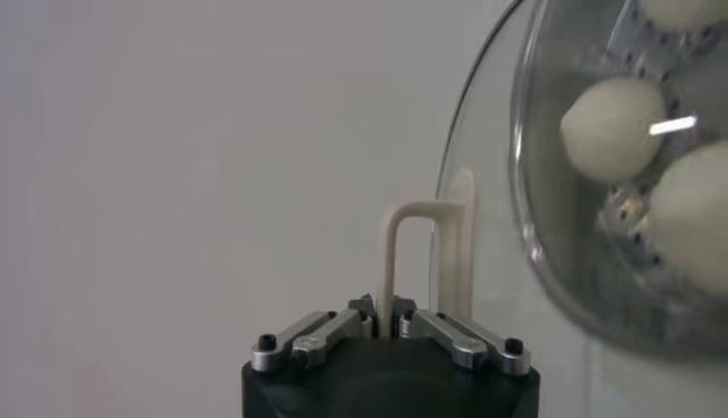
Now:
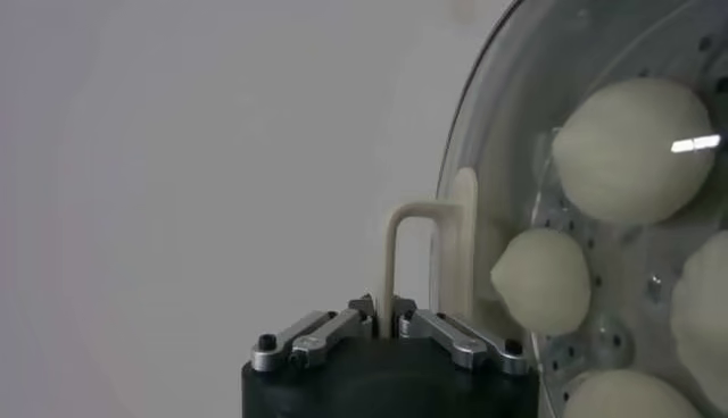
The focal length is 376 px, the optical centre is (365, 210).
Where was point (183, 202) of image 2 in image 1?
[239, 123]
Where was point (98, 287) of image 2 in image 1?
[157, 201]
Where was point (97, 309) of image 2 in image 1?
[155, 222]
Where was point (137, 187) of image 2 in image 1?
[197, 108]
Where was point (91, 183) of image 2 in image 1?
[155, 103]
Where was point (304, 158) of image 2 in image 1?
[355, 83]
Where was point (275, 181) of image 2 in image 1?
[327, 104]
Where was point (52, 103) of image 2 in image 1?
[124, 29]
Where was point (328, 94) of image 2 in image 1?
[379, 22]
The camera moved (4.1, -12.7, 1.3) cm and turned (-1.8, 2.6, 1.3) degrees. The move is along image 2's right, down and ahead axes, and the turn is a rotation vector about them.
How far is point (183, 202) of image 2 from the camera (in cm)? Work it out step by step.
In image 1: (239, 123)
Lens distortion: small
Corrected for the turn = (239, 123) rotated by (1.8, -2.6, -1.3) degrees = (217, 112)
Parallax in y = 112 - 202 = -90 px
Pixels from centre = 112 - 210 = -98 px
Depth = (focal length * move down - pixels from centre * move ahead) / parallax = (376 * (-12.7) - (-98) * 1.3) / (-90) = (-4775.2 - (-127.4)) / (-90) = -4647.8 / (-90) = 51.6 cm
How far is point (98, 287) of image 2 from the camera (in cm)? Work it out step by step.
In image 1: (157, 201)
Lens distortion: small
Corrected for the turn = (157, 201) rotated by (1.8, -2.6, -1.3) degrees = (134, 194)
Parallax in y = 194 - 287 = -93 px
Pixels from centre = 194 - 210 = -16 px
Depth = (focal length * move down - pixels from centre * move ahead) / parallax = (376 * (-12.7) - (-16) * 1.3) / (-93) = (-4775.2 - (-20.8)) / (-93) = -4754.4 / (-93) = 51.1 cm
